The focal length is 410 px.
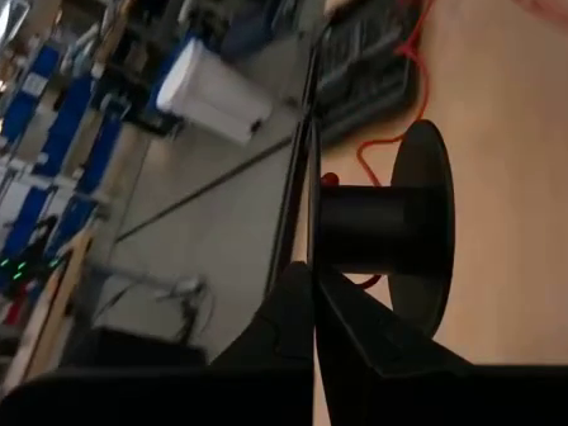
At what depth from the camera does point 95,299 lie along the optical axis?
2.40 m

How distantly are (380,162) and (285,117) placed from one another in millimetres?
2057

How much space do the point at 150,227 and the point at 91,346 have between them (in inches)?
76.70

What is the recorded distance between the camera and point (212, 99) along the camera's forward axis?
8.120 feet

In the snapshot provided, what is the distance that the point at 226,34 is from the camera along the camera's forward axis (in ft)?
7.54

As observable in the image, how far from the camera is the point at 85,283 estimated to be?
238.6 cm

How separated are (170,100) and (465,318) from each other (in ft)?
7.83

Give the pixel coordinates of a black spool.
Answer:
(394, 227)

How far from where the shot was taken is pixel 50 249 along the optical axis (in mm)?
2510

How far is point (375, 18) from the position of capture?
20.58 inches

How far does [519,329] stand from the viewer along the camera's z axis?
274 mm

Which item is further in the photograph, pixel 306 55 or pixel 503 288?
pixel 306 55

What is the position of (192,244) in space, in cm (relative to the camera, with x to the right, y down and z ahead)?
(-64.5, 21.6, 287.6)

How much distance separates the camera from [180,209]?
10.958 feet

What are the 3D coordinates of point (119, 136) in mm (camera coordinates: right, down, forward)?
(-1855, -867, 4611)

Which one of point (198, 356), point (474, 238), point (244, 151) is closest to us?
point (474, 238)

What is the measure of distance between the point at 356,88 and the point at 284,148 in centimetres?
180.7

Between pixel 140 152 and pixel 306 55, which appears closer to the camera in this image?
pixel 306 55
